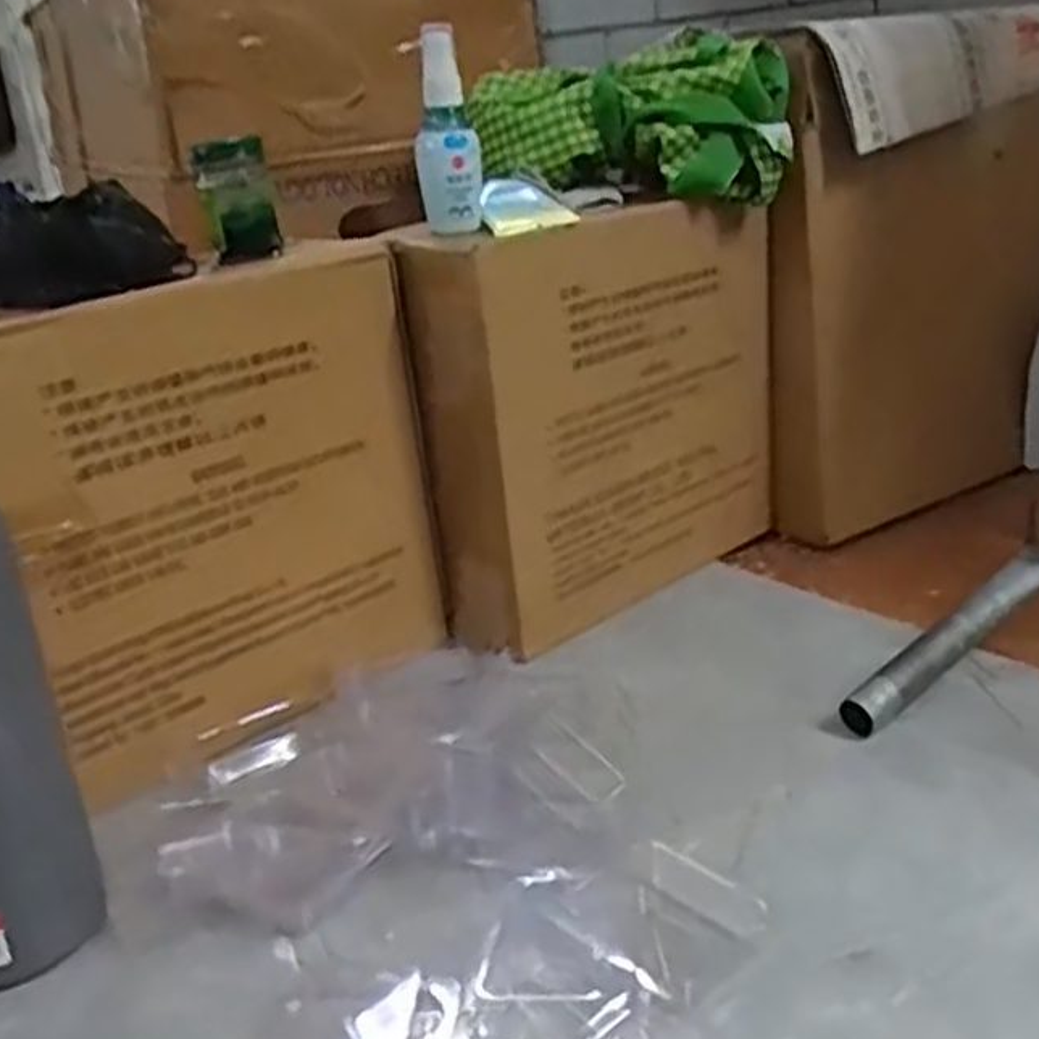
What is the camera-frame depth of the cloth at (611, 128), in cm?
80.6
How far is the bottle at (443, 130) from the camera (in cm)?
70.2
